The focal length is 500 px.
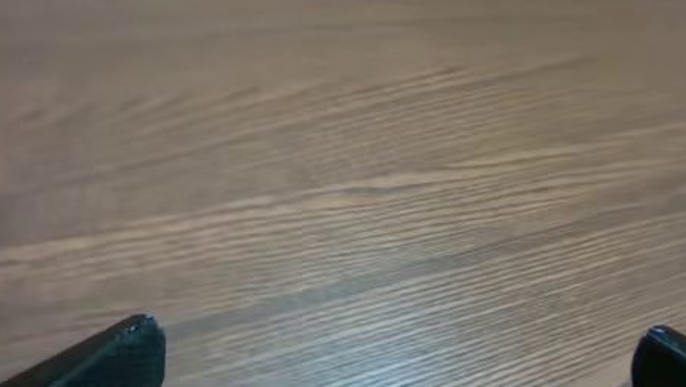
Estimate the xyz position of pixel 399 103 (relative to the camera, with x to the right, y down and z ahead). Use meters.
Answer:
(0.046, -0.073, 0.398)

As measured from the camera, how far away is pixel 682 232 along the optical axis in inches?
12.62

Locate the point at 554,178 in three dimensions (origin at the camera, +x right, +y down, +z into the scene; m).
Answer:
(0.155, -0.010, 0.349)

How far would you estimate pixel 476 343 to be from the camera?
25.5 cm

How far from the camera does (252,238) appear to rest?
0.293 meters

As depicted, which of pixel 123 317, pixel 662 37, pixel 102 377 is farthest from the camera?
pixel 662 37

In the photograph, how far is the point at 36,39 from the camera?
41.7 centimetres

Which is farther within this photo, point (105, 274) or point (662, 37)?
point (662, 37)

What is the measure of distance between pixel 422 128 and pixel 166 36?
23.6cm

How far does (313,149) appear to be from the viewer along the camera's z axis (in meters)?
0.350

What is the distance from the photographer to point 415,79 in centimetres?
42.6

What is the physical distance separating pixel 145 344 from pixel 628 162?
383 millimetres

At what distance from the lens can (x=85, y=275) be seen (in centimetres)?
27.0

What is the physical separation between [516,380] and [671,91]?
0.373 meters

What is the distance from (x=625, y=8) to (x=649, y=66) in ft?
0.503

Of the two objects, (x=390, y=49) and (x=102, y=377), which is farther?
(x=390, y=49)

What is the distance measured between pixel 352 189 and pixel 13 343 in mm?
187

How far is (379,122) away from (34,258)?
0.229 metres

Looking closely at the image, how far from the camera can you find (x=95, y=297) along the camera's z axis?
262 millimetres

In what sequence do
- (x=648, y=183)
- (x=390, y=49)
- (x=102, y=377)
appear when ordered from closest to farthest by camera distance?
(x=102, y=377), (x=648, y=183), (x=390, y=49)

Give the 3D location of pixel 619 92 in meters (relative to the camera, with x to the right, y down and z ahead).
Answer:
(0.263, -0.095, 0.442)

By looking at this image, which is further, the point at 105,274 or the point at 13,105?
the point at 13,105

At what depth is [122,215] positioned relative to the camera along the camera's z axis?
0.979 ft
